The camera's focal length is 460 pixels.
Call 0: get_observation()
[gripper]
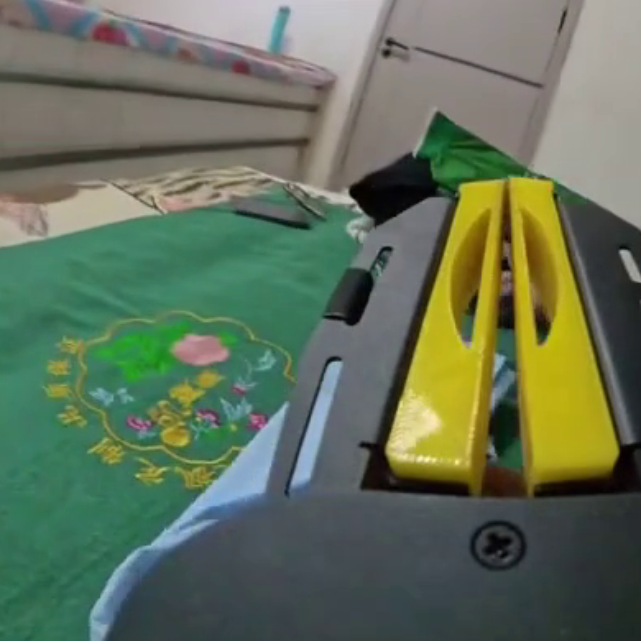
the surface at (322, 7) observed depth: 2.6 m
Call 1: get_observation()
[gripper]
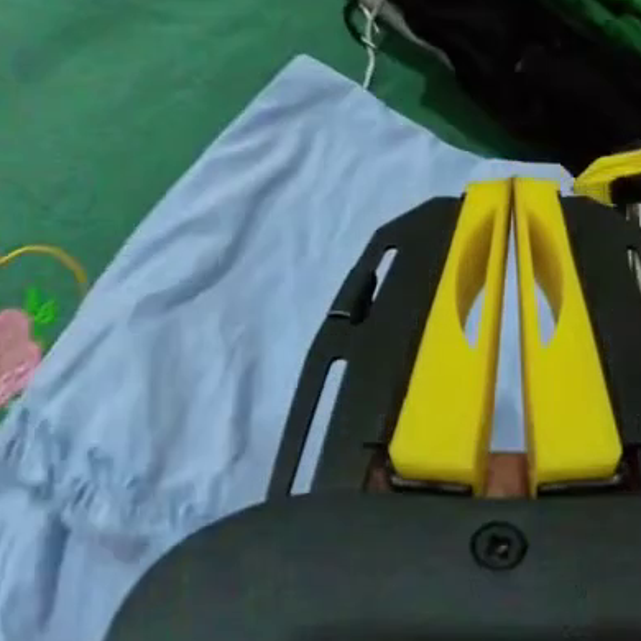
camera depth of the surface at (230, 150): 0.3 m
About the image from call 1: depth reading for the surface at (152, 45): 0.4 m
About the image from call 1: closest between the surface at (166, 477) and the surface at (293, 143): the surface at (166, 477)
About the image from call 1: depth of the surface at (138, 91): 0.4 m
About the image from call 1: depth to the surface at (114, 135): 0.3 m
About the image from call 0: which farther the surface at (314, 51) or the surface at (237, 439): the surface at (314, 51)
